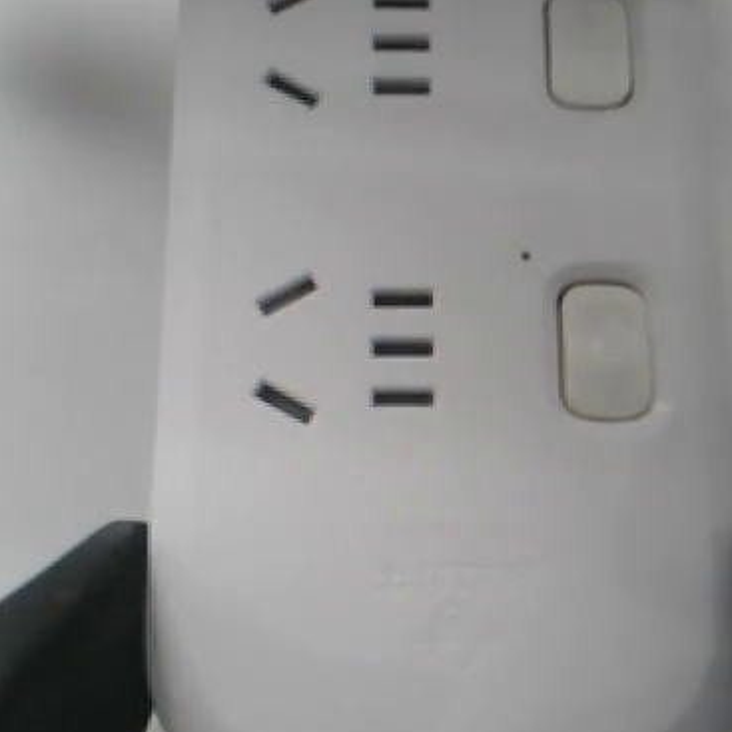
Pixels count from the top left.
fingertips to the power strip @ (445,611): 20 millimeters
